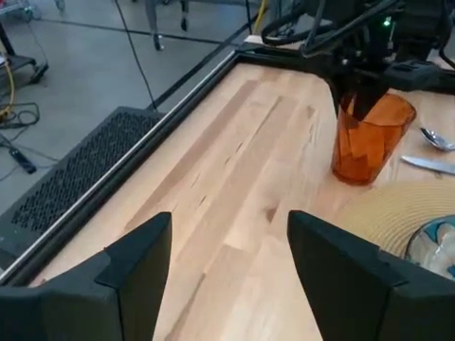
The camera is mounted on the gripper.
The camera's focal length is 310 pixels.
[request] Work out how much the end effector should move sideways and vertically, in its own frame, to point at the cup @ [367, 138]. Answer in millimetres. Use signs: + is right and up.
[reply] (+195, -35)
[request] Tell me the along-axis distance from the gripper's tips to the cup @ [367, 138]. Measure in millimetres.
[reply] 284
